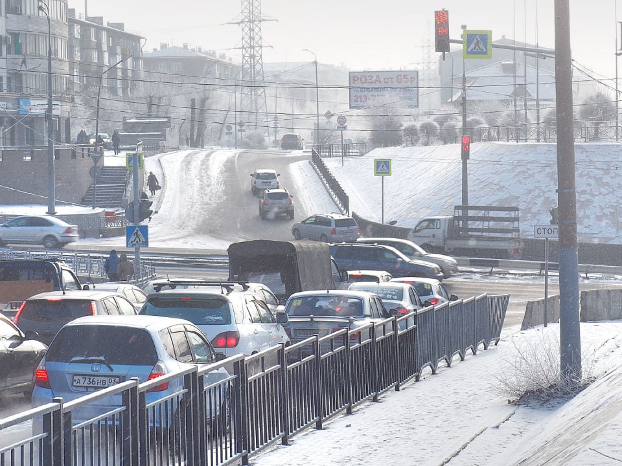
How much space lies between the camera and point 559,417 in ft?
31.0

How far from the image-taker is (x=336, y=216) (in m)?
43.6

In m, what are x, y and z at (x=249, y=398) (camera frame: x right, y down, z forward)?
(-0.59, 1.59, 8.90)

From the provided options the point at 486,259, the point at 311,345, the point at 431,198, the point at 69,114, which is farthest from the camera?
the point at 69,114

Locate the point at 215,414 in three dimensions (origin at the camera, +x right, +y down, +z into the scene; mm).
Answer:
(-855, 1628, 8306)

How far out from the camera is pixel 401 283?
844 inches

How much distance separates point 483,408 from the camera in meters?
12.1

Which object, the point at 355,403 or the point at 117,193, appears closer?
the point at 355,403

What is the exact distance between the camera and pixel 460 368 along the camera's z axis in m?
15.9

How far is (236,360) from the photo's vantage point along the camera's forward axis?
8.62 meters

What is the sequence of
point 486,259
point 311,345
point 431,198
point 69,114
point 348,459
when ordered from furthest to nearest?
point 69,114 > point 431,198 > point 486,259 > point 311,345 > point 348,459

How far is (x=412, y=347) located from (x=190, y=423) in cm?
672

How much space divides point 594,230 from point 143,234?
2944 cm

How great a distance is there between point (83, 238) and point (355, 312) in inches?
1373

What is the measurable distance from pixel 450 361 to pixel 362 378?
4.68 meters

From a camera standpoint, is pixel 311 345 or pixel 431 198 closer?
pixel 311 345

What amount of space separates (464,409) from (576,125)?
230ft

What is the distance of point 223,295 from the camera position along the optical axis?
42.1 feet

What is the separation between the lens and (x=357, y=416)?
37.1 ft

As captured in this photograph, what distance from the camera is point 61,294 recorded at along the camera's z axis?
14.5 m

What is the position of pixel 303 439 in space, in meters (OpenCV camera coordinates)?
(-0.08, 2.25, 10.09)

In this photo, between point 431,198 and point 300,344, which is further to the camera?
point 431,198

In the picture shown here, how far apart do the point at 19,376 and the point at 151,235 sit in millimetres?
38076
